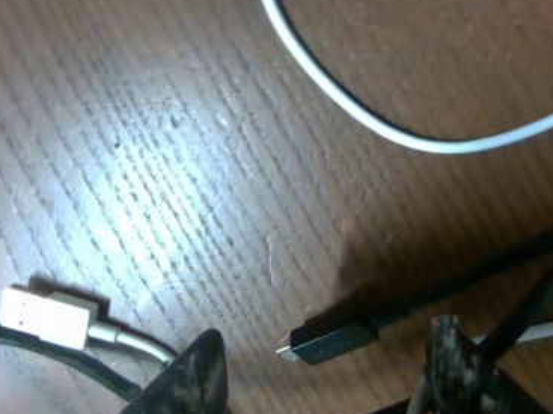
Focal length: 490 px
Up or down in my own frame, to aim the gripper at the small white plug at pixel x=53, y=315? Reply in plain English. In the gripper frame, the vertical direction toward the small white plug at pixel x=53, y=315 is down.
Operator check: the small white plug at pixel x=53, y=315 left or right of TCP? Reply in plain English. Relative to the end effector, the small white plug at pixel x=53, y=315 falls on the left.
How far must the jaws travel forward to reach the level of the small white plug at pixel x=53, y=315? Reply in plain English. Along where the gripper points, the separation between its tips and the small white plug at pixel x=53, y=315 is 1.8 in.
